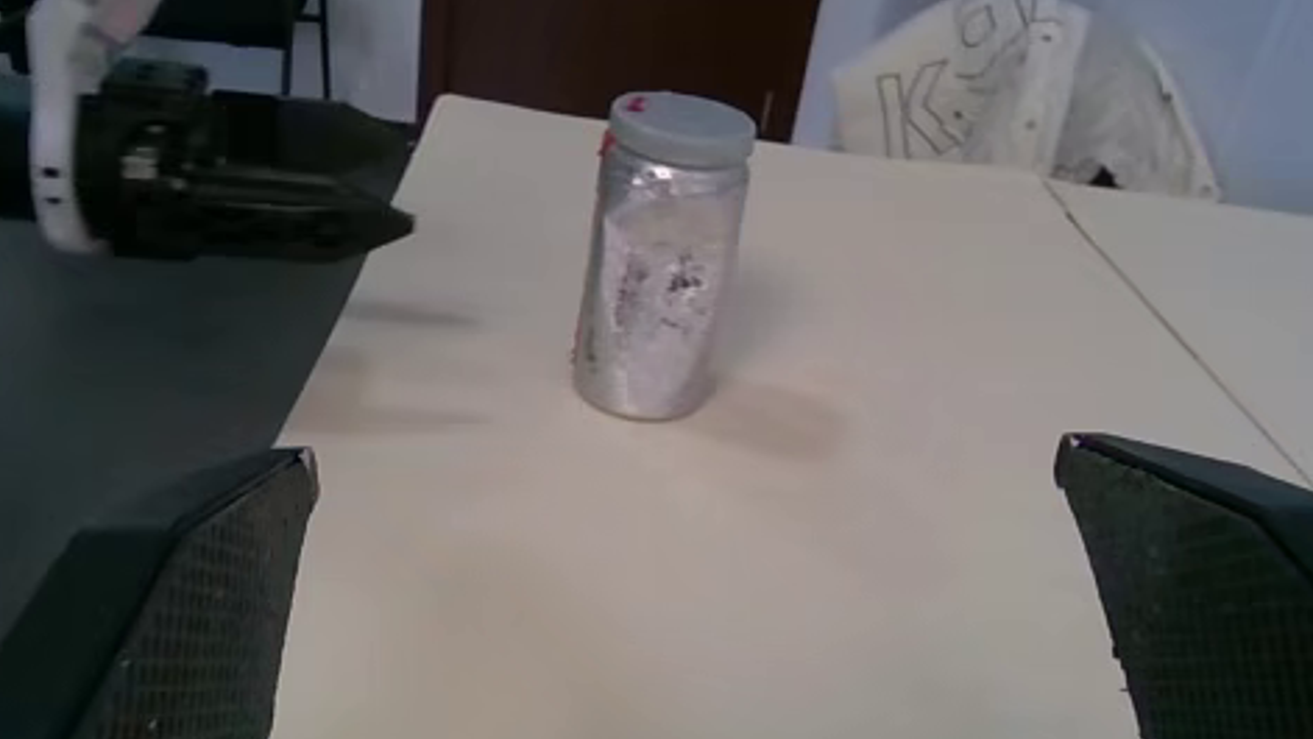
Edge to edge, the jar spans 5.2 cm.
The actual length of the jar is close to 11.6 cm.
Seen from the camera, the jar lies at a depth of 38.1 cm.
